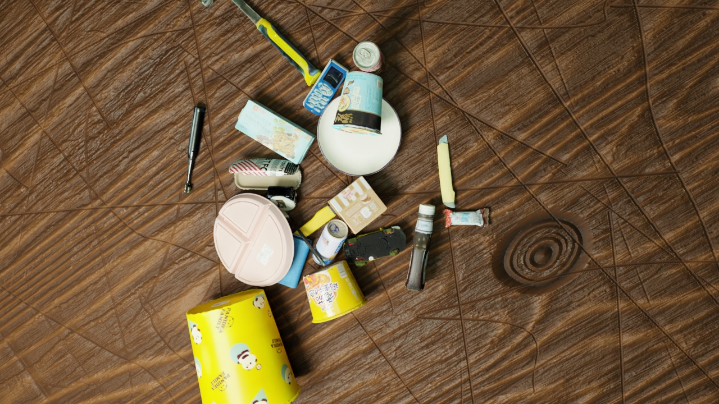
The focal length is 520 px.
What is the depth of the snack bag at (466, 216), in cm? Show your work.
Edge pixels: (444, 218), (489, 216)
True span ~ 10.2 cm
Span in pixels = sqrt((489 - 444)**2 + (218 - 216)**2) = 45 px
Distance = focal length * true span / span in pixels = 520 * 10.2 / 45 = 117.9 cm
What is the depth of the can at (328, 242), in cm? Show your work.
Edge pixels: (341, 220), (319, 264)
True span ~ 11.3 cm
Span in pixels = sqrt((341 - 319)**2 + (264 - 220)**2) = 49 px
Distance = focal length * true span / span in pixels = 520 * 11.3 / 49 = 119.9 cm
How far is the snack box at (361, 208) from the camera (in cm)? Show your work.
Edge pixels: (341, 219), (375, 192)
True span ~ 9.8 cm
Span in pixels = sqrt((375 - 341)**2 + (219 - 192)**2) = 43 px
Distance = focal length * true span / span in pixels = 520 * 9.8 / 43 = 118.5 cm
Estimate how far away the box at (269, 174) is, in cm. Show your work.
Edge pixels: (229, 172), (301, 172)
True span ~ 16.9 cm
Span in pixels = 301 - 229 = 72 px
Distance = focal length * true span / span in pixels = 520 * 16.9 / 72 = 122.1 cm
